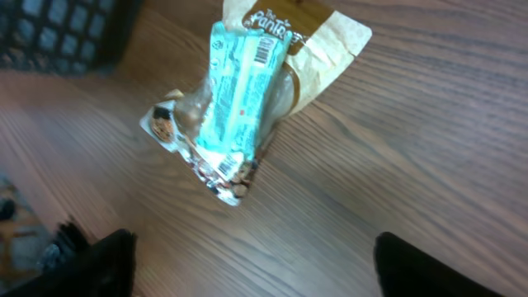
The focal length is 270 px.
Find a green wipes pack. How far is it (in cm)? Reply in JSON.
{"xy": [248, 52], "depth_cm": 24.3}
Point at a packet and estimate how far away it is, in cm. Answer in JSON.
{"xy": [327, 38], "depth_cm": 25.0}
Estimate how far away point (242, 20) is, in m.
0.266
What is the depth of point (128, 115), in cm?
38.8
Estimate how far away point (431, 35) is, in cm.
22.5
